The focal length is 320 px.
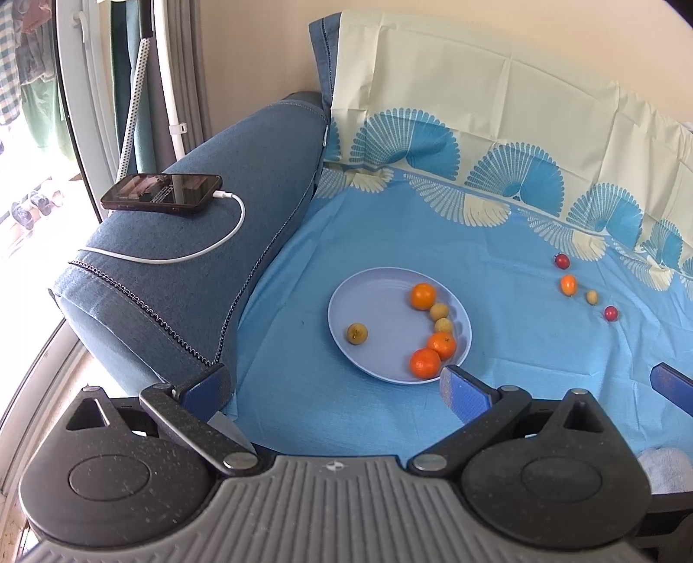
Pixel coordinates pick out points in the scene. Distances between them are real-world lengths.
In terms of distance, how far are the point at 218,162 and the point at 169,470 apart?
1.476ft

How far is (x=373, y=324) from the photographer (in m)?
0.431

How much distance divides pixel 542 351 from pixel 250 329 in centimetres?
43.1

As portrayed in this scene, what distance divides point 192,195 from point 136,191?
89 mm

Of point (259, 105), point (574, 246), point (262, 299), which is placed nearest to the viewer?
point (262, 299)

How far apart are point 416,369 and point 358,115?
55.6 cm

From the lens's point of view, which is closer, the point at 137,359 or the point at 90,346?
the point at 137,359

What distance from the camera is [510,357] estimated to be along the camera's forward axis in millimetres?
408

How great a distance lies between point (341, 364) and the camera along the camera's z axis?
39.0 centimetres

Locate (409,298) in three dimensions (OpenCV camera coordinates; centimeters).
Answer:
(10.5, 1.3, 46.6)

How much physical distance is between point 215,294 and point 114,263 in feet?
0.396

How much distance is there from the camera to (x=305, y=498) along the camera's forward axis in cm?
4.9

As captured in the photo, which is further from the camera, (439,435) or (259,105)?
(259,105)

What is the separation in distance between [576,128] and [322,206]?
0.652m

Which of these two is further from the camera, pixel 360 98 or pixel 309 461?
pixel 360 98

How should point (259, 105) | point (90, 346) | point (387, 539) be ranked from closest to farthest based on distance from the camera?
point (387, 539)
point (90, 346)
point (259, 105)

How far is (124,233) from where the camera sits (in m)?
0.290

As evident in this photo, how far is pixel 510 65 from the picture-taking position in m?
0.512

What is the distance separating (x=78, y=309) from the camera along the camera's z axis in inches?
8.98

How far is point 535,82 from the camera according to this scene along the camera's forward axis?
517 millimetres

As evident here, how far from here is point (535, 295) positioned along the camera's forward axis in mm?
495

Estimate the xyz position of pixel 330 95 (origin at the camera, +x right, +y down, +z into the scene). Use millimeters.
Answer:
(-18, -464, 673)

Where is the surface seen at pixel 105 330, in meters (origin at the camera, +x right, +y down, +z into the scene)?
(-0.209, 0.037, 0.232)
